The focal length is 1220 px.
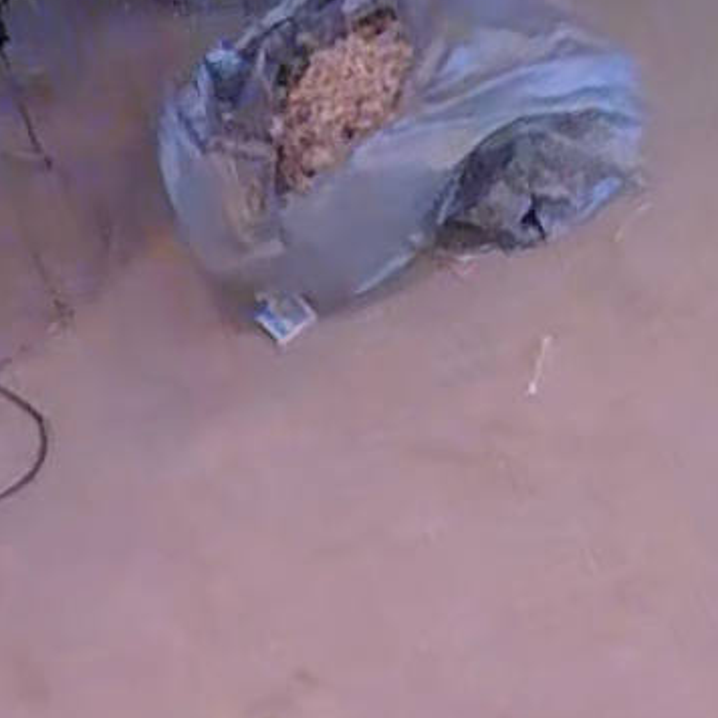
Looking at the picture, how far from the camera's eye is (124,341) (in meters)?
1.209

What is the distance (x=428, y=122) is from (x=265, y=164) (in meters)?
0.207

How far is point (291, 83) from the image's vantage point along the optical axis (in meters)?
1.357

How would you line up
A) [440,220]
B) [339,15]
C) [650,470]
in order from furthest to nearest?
[339,15], [440,220], [650,470]

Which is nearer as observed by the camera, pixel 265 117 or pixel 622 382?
pixel 622 382

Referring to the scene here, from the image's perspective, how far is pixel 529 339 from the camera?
3.802 feet

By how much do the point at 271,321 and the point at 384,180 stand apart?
178 millimetres

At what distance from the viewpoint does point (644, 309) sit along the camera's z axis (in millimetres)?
1168

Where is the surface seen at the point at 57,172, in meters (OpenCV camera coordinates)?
(-0.348, -0.215, 1.403)

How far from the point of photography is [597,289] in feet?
3.870

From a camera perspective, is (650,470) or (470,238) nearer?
(650,470)

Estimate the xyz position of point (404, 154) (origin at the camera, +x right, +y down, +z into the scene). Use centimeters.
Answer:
(4.4, -20.0, 117.7)

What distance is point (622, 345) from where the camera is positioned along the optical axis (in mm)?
1144

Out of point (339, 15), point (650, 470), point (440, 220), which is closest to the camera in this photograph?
point (650, 470)

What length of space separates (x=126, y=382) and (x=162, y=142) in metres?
0.274

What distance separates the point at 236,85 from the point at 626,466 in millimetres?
593

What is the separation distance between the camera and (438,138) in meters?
1.179

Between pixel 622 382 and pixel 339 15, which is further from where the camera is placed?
pixel 339 15

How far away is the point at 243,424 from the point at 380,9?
0.534 metres

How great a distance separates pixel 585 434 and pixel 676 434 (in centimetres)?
7.9

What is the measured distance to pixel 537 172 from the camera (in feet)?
3.982

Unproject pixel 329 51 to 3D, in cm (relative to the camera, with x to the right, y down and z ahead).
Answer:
(-3.3, -34.9, 136.5)

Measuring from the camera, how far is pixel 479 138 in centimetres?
117.9
